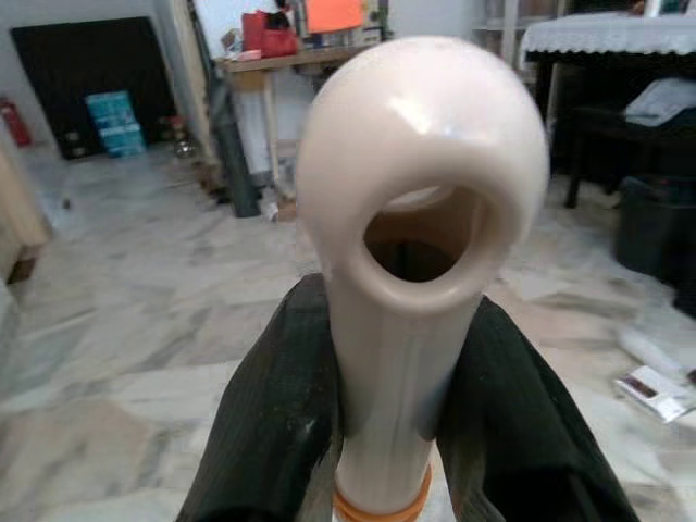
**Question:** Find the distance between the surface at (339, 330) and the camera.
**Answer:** 0.064 m

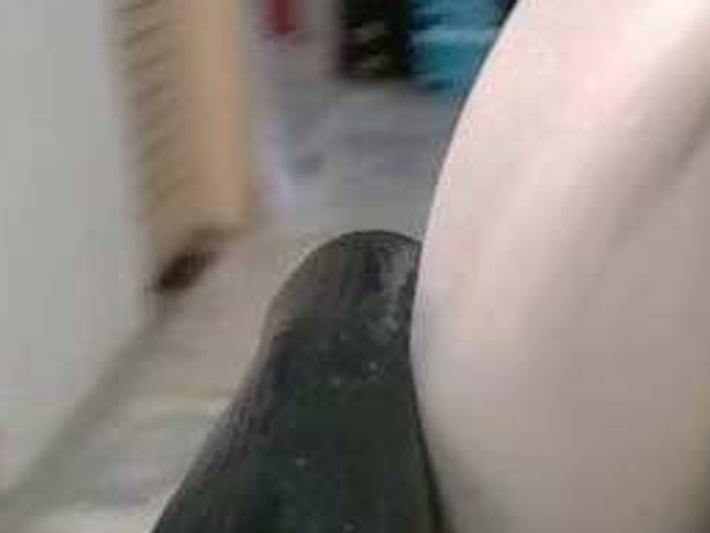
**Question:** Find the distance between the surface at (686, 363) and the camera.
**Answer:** 0.060 m

